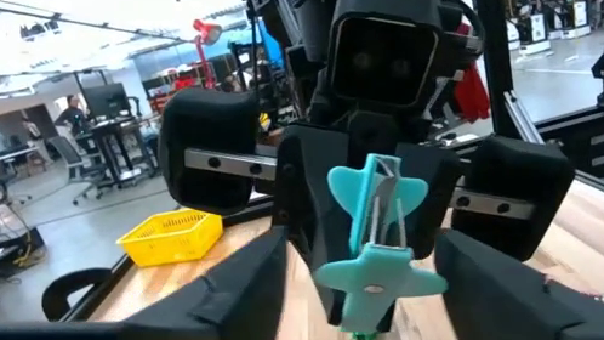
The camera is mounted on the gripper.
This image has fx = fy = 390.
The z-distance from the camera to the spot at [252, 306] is 7 cm.
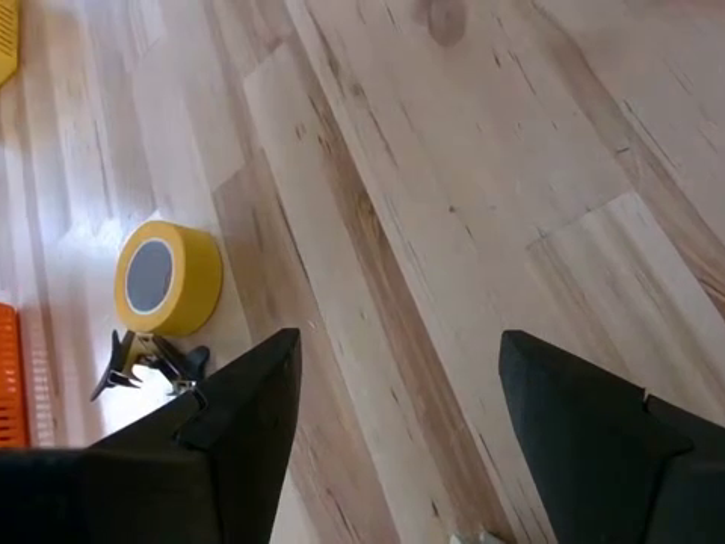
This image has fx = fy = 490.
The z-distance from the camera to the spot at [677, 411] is 7 cm.
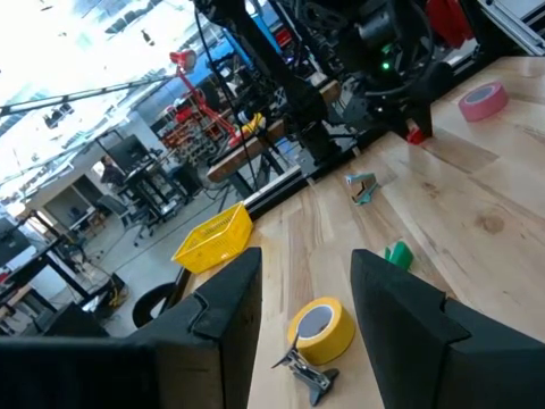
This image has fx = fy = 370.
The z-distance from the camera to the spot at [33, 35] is 386 cm.
